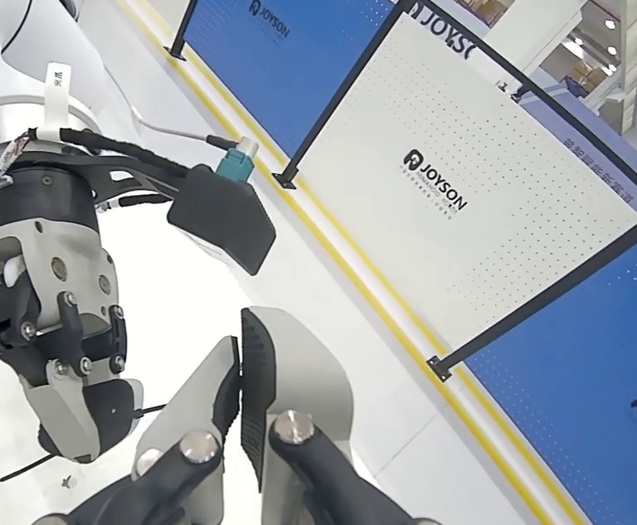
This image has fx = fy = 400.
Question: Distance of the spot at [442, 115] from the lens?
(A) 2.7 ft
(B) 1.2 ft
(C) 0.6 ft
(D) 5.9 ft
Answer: D

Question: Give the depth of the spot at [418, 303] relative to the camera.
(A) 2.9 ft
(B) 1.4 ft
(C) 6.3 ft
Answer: C

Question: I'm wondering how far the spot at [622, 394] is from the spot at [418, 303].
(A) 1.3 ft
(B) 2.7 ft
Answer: B

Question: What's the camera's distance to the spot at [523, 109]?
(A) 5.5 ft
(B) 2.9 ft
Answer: A

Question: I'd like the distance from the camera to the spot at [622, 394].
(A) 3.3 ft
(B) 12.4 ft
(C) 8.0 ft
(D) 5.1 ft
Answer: D

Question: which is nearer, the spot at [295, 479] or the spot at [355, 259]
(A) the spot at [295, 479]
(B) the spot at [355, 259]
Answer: A

